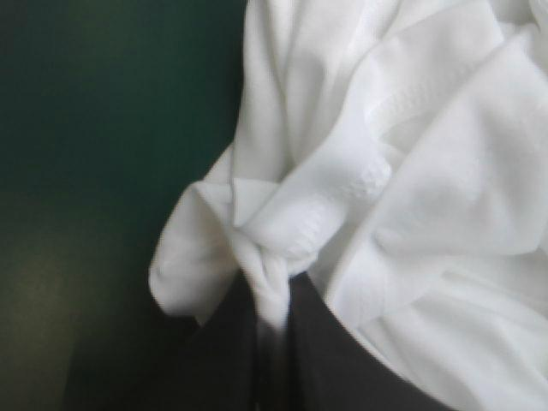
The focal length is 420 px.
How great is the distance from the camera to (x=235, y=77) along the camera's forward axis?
14.2 cm

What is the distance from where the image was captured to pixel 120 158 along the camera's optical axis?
135mm

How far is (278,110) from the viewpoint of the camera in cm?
12.7

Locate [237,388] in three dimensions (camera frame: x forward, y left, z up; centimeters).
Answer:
(6.3, 0.5, -3.0)

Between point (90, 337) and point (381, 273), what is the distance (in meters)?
0.09

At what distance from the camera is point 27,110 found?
0.441 feet

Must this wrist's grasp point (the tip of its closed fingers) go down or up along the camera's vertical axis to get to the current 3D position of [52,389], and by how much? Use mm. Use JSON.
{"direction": "down", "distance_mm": 27}

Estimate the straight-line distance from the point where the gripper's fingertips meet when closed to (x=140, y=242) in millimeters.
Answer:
45

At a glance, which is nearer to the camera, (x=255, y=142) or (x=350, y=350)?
(x=350, y=350)

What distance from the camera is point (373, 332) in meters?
0.12

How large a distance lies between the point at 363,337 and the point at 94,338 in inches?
3.09

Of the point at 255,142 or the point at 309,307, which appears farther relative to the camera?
the point at 255,142

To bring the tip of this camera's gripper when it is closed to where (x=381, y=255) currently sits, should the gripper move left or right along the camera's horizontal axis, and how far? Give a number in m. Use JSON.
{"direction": "right", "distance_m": 0.030}

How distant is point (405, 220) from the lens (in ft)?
0.40

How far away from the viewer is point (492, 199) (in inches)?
4.85

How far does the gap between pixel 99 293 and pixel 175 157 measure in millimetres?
47

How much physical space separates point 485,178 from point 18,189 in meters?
0.14

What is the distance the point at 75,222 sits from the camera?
0.13 m

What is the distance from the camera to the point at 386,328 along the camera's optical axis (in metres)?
0.12

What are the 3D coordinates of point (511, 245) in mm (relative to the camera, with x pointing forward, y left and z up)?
(124, -70, -18)

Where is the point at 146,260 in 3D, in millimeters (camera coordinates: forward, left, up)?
(130, 38, -23)

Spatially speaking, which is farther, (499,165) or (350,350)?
(499,165)

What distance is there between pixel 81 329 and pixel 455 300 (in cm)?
11.1

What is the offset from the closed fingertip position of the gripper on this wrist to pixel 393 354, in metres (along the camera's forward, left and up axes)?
(0.004, -0.034, -0.018)
